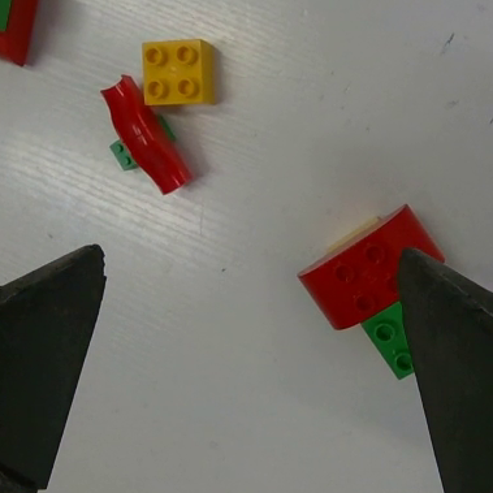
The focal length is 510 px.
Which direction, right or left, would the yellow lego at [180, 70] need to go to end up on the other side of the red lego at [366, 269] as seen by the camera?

right

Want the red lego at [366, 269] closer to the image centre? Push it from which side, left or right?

right

